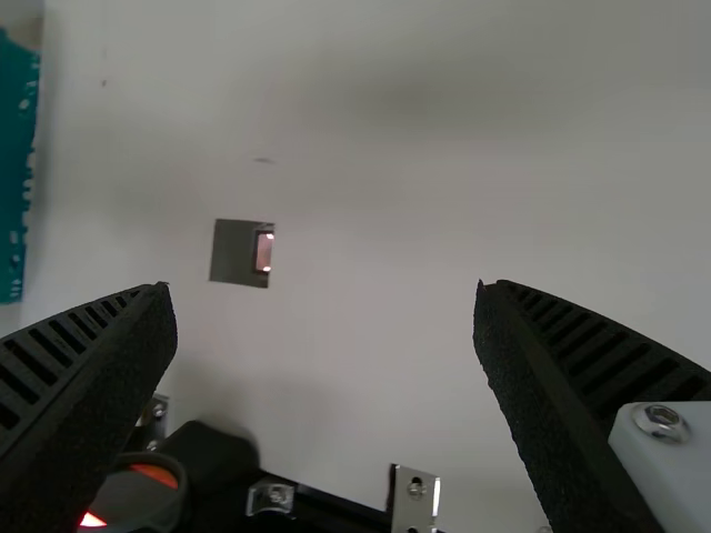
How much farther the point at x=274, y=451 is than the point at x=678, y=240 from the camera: 0.11m.
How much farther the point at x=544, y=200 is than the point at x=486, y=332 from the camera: 0.19m.
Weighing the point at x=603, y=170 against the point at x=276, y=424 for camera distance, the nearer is the point at x=603, y=170.
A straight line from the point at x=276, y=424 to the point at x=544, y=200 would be 0.28m long.
